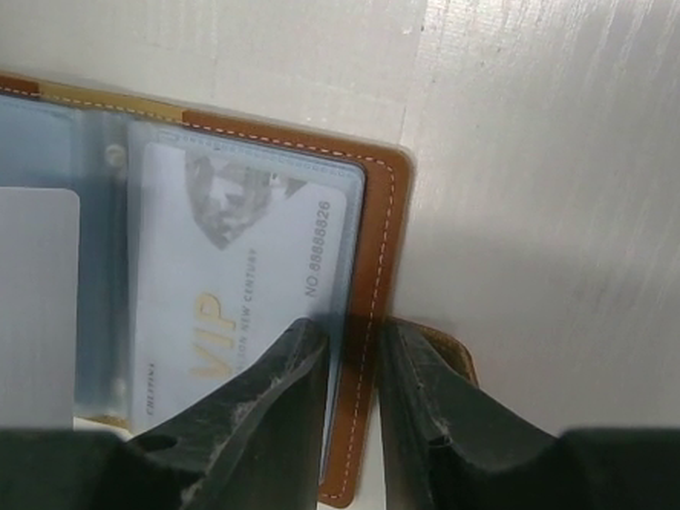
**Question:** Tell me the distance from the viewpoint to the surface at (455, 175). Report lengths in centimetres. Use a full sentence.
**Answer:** The surface at (455, 175) lies at roughly 13.1 centimetres from the camera.

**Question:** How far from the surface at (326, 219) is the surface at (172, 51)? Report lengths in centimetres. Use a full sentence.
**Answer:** The segment joining the surface at (172, 51) and the surface at (326, 219) has a length of 5.6 centimetres.

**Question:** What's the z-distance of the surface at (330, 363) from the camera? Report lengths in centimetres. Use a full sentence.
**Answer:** Looking through the camera, the surface at (330, 363) is about 15.1 centimetres away.

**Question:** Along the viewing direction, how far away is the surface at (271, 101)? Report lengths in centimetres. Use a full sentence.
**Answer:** Relative to the camera, the surface at (271, 101) sits at a depth of 14.0 centimetres.

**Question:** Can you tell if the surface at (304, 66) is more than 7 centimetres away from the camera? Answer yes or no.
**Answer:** Yes.

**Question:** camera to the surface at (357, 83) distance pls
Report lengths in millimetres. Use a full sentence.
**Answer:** In camera coordinates, the surface at (357, 83) has a depth of 132 millimetres.

